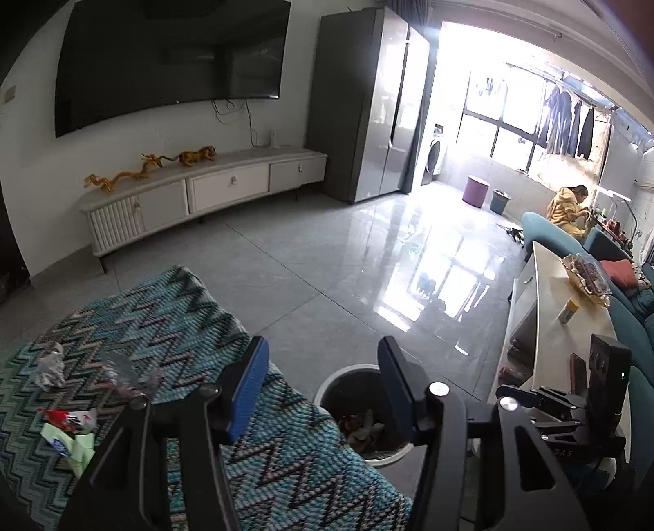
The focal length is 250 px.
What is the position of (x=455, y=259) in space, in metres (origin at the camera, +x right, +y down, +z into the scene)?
(0.923, -0.106, 1.599)

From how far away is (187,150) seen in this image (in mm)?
1317

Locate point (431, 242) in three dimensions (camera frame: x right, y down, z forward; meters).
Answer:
(0.806, -0.249, 1.758)

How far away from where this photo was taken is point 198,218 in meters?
1.583

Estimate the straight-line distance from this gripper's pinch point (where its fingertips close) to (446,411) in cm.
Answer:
7.6

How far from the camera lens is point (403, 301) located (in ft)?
3.899

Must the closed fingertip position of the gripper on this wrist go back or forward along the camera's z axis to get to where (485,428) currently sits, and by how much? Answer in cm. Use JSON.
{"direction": "back", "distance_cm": 6.8}

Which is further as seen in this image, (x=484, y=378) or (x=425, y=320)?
(x=425, y=320)

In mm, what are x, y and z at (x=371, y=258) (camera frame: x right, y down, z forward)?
(279, -98, 1450)

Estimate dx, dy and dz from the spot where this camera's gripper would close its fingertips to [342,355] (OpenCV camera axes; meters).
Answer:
(0.069, 0.264, 0.773)

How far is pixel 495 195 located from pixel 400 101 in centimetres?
207.4

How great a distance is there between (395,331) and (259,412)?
86.1 cm

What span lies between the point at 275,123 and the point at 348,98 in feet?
1.996

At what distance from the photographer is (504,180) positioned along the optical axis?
2829mm

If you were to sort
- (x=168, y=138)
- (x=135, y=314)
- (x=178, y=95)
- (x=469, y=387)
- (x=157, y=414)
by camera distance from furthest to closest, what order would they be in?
(x=168, y=138) > (x=178, y=95) > (x=469, y=387) > (x=135, y=314) > (x=157, y=414)

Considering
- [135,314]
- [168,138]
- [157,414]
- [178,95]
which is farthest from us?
[168,138]

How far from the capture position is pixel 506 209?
2.963 meters

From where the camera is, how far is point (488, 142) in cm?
280.2

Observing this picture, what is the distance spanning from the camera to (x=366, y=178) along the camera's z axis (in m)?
1.965

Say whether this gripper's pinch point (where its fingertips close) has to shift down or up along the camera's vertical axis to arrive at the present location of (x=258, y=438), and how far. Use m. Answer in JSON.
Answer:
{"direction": "down", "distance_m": 0.148}

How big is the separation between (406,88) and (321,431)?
7.946 ft

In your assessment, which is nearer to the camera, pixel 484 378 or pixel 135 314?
pixel 135 314

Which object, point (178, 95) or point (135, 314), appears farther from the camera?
point (178, 95)

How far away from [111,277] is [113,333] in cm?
107.7

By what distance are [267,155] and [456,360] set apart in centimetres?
169.9

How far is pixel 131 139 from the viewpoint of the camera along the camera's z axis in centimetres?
97.4

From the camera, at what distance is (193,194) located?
4.218ft
